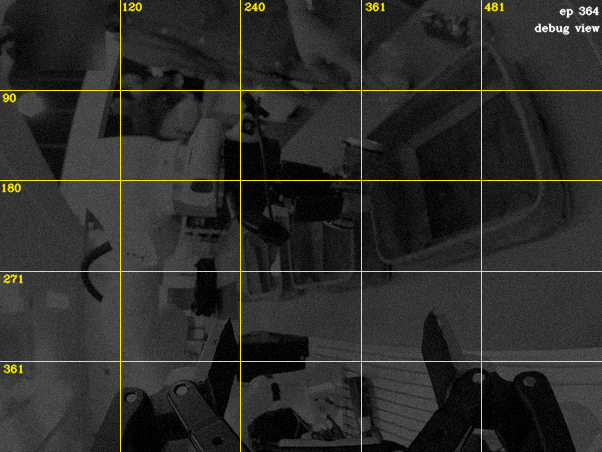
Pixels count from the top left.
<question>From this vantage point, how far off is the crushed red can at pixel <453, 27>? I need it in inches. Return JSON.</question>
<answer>{"value_in": 16.7}</answer>
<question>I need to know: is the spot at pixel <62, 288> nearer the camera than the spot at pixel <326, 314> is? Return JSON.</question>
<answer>{"value": false}</answer>
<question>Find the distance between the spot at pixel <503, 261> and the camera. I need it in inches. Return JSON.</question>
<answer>{"value_in": 15.9}</answer>
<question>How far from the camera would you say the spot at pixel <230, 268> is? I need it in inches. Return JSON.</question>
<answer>{"value_in": 86.9}</answer>
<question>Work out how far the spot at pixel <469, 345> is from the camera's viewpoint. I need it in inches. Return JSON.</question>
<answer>{"value_in": 17.4}</answer>
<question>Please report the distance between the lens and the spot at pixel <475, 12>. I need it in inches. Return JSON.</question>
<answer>{"value_in": 17.0}</answer>
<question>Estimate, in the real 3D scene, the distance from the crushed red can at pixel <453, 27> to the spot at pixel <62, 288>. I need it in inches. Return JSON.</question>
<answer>{"value_in": 201.3}</answer>
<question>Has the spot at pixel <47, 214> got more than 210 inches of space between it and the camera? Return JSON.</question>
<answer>{"value": false}</answer>
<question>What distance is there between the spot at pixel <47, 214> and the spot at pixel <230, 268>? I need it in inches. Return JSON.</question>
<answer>{"value_in": 112.2}</answer>
